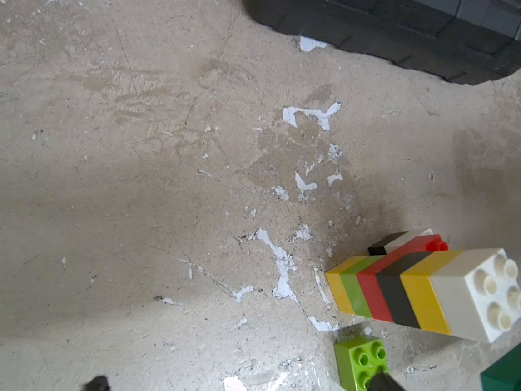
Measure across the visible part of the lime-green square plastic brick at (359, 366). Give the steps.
Physical span ≈ 3.6 cm
Edge pixels: (338, 370), (386, 361)
Apparent span = √((386 - 338)² + (370 - 361)²) = 49 px
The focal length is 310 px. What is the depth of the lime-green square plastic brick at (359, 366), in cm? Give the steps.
Distance from the camera = focal length · physical span / apparent span = 310 · 3.6 / 49 = 22.8 cm
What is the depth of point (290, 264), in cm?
23.9
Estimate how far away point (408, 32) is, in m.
0.246
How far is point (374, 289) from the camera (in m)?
0.198
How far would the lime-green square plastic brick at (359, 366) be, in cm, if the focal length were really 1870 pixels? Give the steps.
Distance from the camera = focal length · physical span / apparent span = 1870 · 3.6 / 49 = 137.4 cm
